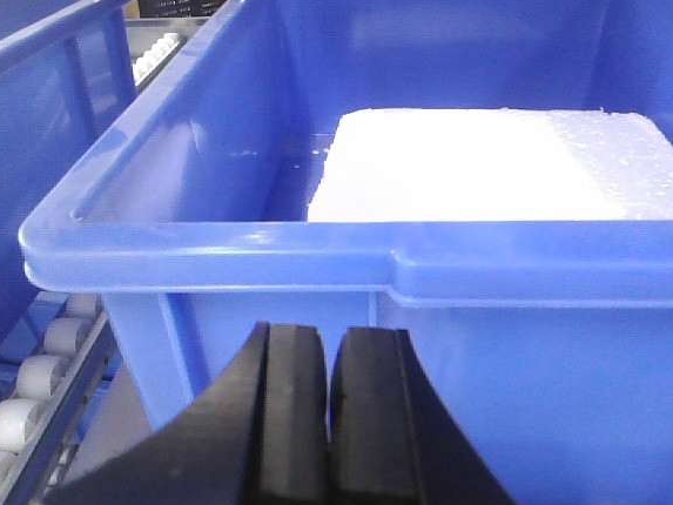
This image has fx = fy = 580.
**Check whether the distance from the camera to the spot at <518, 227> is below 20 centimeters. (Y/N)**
Y

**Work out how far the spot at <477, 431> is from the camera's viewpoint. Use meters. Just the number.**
0.221

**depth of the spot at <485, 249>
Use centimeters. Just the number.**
15.8

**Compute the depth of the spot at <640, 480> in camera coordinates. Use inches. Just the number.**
9.4

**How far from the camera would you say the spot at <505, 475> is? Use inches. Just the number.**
9.3

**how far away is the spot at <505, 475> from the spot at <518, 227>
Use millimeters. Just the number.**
120

